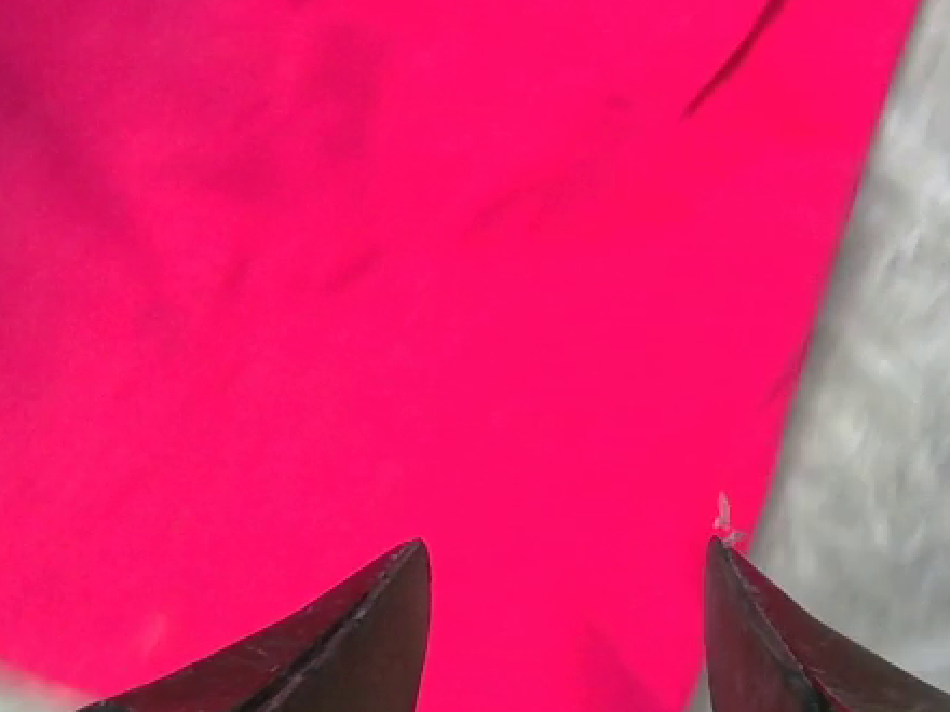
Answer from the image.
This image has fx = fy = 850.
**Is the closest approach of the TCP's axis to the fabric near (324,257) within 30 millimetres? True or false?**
false

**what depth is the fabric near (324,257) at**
240 millimetres

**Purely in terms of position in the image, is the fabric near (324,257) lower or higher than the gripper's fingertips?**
higher

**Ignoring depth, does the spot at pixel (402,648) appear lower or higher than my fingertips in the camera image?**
lower

